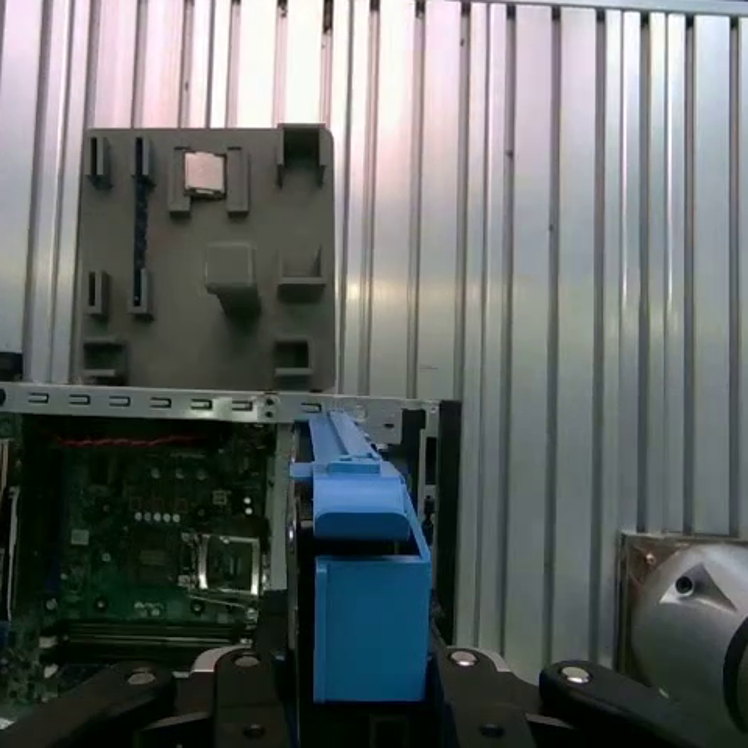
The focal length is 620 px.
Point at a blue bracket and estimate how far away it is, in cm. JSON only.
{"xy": [371, 596], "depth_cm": 10.9}
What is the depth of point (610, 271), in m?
0.528
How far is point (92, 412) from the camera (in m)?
0.334
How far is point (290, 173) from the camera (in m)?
0.514
